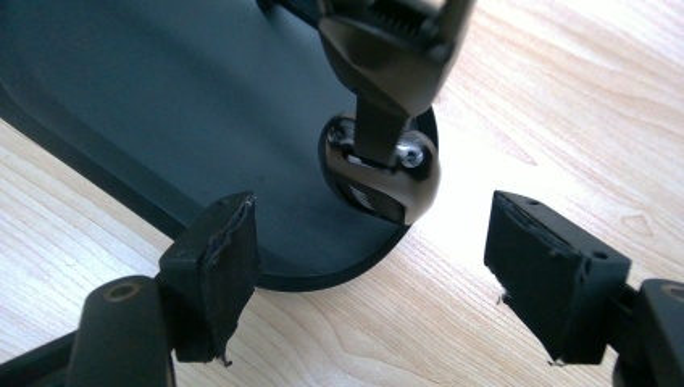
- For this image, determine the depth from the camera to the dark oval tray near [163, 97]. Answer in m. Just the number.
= 0.216
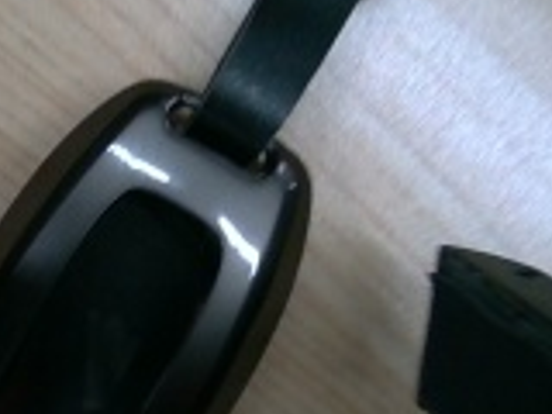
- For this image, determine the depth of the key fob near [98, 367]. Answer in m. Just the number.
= 0.102
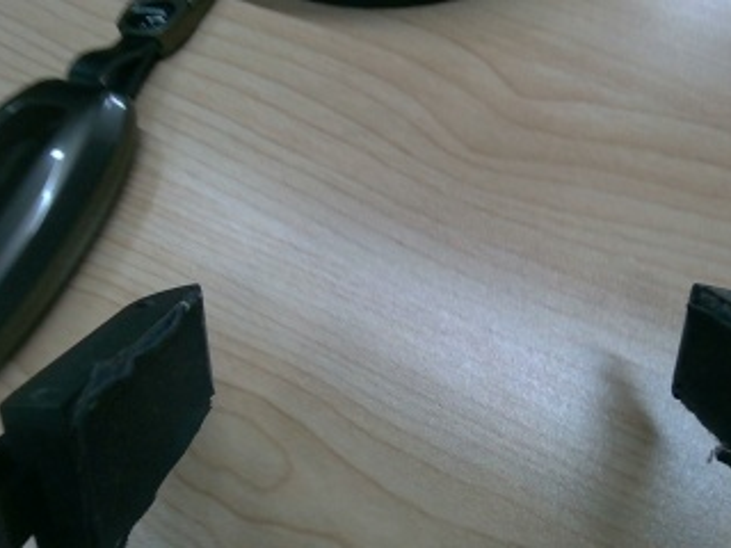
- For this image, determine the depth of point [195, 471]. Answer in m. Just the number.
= 0.107
